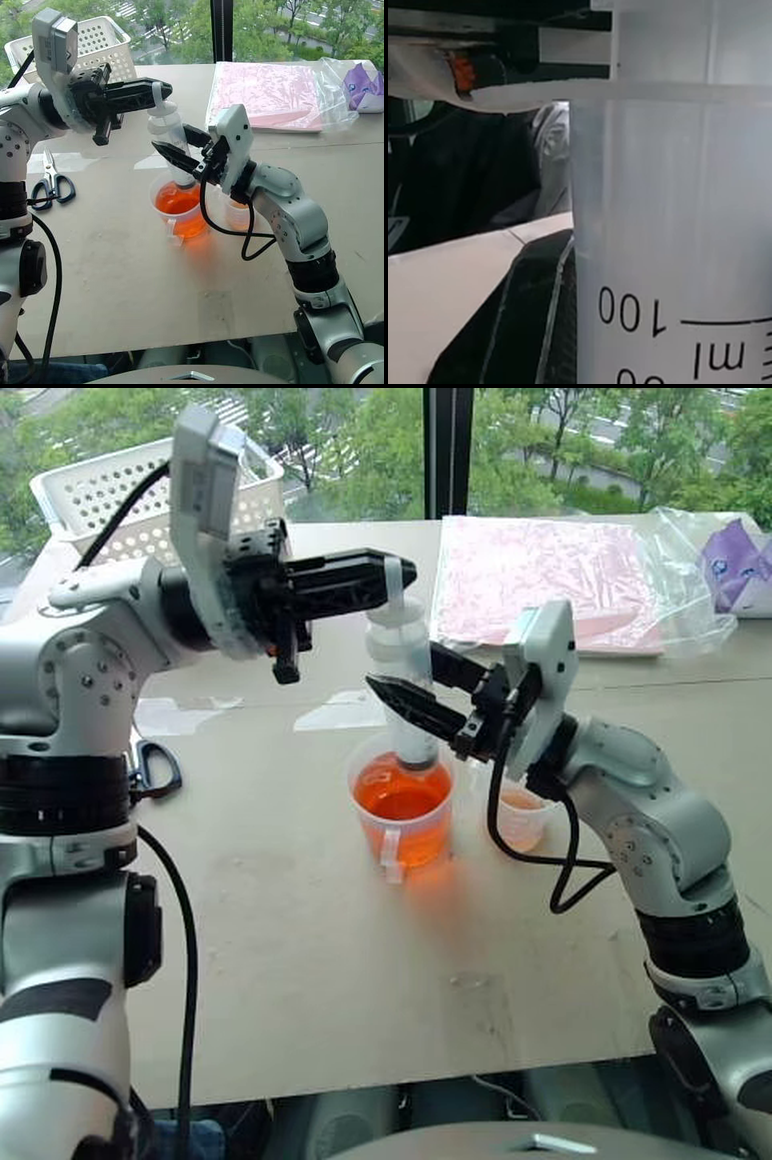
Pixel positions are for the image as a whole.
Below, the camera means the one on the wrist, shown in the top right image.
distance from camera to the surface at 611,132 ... 0.07 meters.
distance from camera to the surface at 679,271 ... 0.07 meters.
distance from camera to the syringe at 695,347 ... 0.08 meters.
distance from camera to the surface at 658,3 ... 0.07 meters.
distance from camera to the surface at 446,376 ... 0.06 meters.
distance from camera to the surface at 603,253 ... 0.08 meters.
